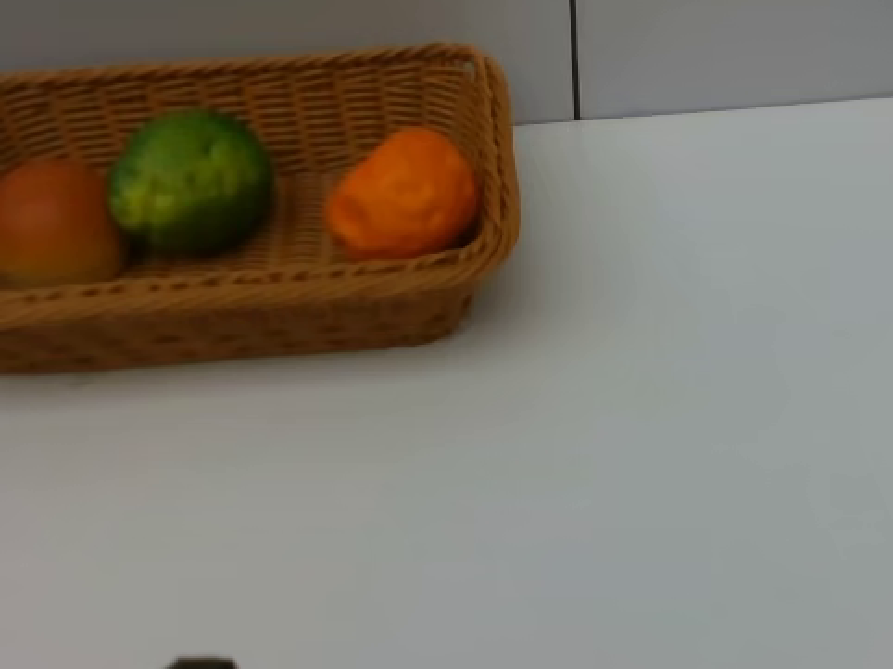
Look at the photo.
- The orange @ column 404, row 204: which way does the green fruit @ column 191, row 182 have to move to get there, right or left? Format: JSON
- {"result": "right"}
- Tell me if the green fruit @ column 191, row 182 is up or down from the tan basket @ column 286, row 293 in this photo. Format: JSON
- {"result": "up"}
- Would the orange @ column 404, row 204 be too wide for fingers opened to 160 mm? Format: JSON
- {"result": false}
- So if the tan basket @ column 286, row 293 were to go to where the orange @ column 404, row 204 is, what's that move in the camera's left/right, up/down and forward/back? Use millimeters. Positive means left and down and forward. Format: JSON
- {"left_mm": -47, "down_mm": -44, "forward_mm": 29}
